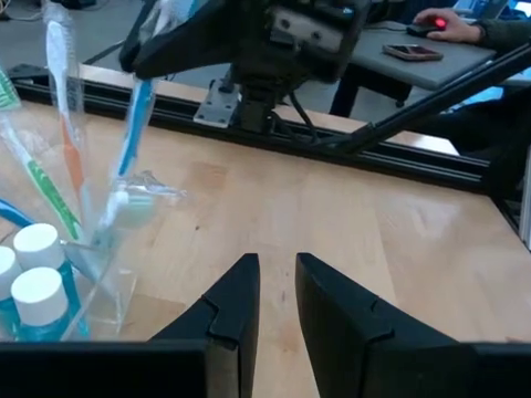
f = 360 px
1. If I add a logo on one half, which half makes it overlap the teal white-capped tube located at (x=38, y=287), right or left?
Left
2. If only the left half of the picture were kept, would the teal white-capped tube be cropped out?
No
